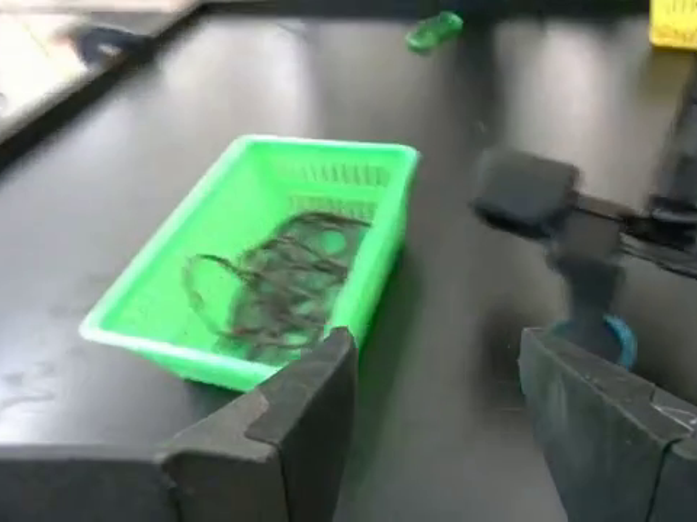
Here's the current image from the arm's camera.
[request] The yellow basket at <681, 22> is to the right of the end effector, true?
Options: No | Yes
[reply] Yes
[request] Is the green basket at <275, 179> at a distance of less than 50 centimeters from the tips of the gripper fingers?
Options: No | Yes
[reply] Yes
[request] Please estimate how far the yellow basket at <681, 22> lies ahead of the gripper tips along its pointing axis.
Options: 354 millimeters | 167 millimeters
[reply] 354 millimeters
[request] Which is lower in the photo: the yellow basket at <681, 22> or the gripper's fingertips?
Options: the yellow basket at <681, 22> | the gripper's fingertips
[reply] the gripper's fingertips
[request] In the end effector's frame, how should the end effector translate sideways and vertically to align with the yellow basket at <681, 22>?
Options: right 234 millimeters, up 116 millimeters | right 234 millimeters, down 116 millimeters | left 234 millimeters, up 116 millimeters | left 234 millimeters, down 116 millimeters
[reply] right 234 millimeters, up 116 millimeters
